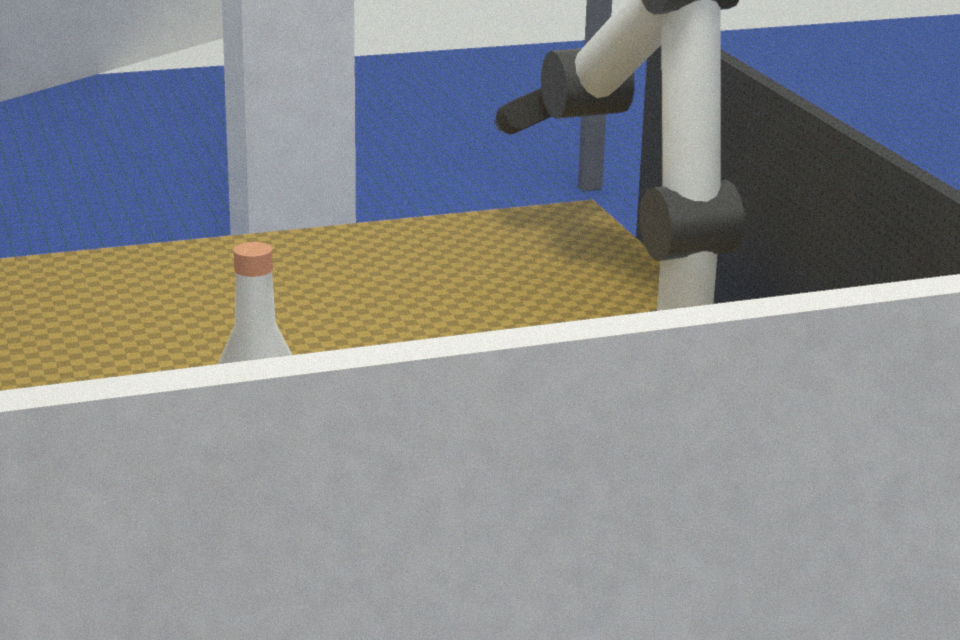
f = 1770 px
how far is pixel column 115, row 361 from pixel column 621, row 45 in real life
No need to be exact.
0.6 m
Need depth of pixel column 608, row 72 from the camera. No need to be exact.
1.9 m
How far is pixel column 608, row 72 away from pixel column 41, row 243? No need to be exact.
2.8 m
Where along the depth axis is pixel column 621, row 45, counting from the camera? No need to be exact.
1.9 m
